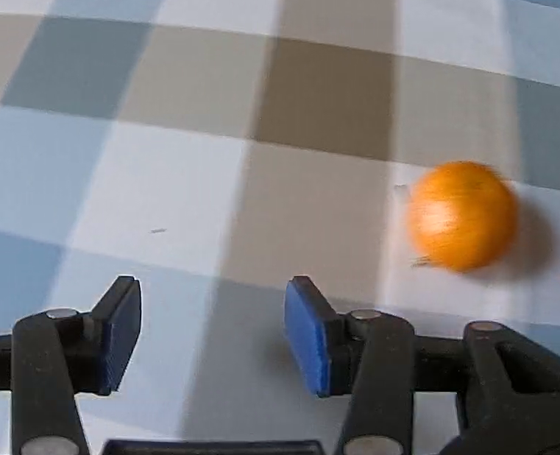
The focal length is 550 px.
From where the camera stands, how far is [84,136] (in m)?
0.240

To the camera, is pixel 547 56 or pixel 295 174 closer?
pixel 295 174

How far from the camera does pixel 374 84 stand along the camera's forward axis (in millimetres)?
258

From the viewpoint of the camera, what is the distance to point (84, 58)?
260 millimetres

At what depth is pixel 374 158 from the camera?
9.48 inches

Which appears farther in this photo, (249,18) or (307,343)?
(249,18)

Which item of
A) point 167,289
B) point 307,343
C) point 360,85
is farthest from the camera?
point 360,85

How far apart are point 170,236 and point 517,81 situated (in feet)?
0.630

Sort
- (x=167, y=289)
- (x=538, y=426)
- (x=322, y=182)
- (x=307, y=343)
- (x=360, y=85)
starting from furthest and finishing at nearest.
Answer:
1. (x=360, y=85)
2. (x=322, y=182)
3. (x=167, y=289)
4. (x=307, y=343)
5. (x=538, y=426)

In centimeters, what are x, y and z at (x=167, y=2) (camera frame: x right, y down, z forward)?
(-6.0, -12.2, 27.7)

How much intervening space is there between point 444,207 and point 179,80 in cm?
13.9

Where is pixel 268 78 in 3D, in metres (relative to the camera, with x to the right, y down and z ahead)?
(-0.005, -0.071, 0.257)

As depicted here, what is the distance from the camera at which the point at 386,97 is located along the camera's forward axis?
25.5cm

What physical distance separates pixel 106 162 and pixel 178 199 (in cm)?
3.9

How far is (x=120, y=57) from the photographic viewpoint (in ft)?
0.854

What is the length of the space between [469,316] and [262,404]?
0.089 meters

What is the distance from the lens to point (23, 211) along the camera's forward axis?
0.733ft

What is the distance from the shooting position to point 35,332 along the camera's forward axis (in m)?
0.091

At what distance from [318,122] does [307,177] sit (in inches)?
1.13

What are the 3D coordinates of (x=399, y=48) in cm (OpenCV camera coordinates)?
(6.3, -9.0, 26.8)

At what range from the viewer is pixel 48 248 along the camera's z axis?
0.217 m

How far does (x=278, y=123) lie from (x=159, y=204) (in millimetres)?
65
